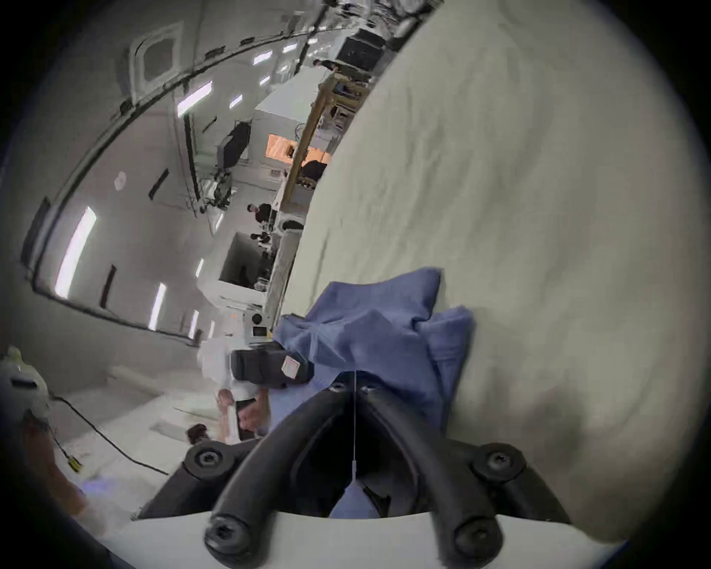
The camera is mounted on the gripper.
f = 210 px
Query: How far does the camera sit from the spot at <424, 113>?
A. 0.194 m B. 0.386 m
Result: A
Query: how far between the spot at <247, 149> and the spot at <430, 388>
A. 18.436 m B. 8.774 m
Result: B
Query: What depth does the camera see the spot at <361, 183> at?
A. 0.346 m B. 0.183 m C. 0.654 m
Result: A
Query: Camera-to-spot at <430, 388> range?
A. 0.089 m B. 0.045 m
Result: A
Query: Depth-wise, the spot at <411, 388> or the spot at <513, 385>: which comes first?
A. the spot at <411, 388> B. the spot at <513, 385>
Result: B
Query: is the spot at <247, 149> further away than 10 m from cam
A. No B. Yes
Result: A
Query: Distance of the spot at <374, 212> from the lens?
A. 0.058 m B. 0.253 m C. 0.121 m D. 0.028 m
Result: B
